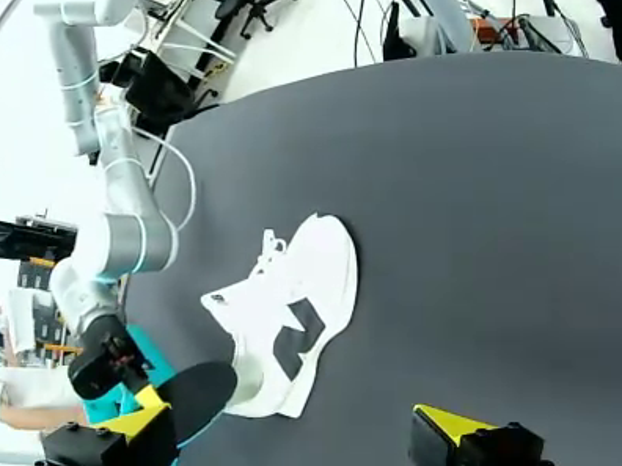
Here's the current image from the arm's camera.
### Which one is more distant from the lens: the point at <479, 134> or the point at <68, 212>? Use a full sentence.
Between the point at <479, 134> and the point at <68, 212>, the one lying at greater depth is the point at <68, 212>.

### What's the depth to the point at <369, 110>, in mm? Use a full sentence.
In camera coordinates, the point at <369, 110> has a depth of 499 millimeters.

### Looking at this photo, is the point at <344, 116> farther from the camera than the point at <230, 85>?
no

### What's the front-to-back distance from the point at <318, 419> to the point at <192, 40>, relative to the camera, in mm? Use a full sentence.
The additional distance from the camera to the point at <192, 40>, beyond the point at <318, 419>, is 2591 millimeters.

